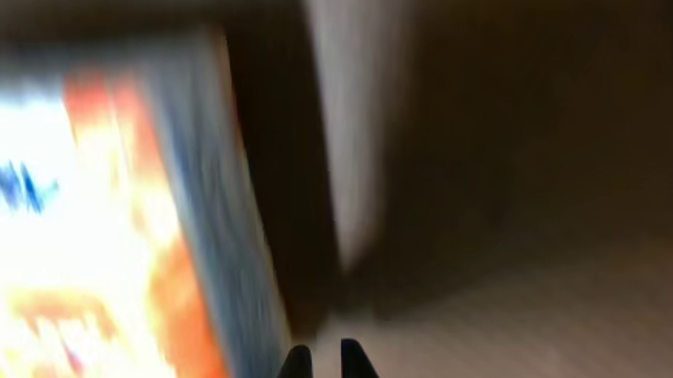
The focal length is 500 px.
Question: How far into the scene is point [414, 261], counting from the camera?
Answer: 9.8 cm

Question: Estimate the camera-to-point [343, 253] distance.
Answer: 9.8 cm

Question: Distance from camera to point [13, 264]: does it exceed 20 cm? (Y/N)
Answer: N

